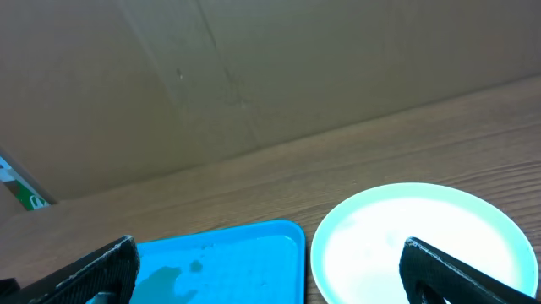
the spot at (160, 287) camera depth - 14 in
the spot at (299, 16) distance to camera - 19 in
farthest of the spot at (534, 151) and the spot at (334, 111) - the spot at (334, 111)
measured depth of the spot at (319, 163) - 20 in
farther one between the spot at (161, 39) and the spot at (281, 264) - the spot at (161, 39)
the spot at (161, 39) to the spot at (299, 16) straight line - 11 in
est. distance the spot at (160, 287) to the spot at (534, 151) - 20 in
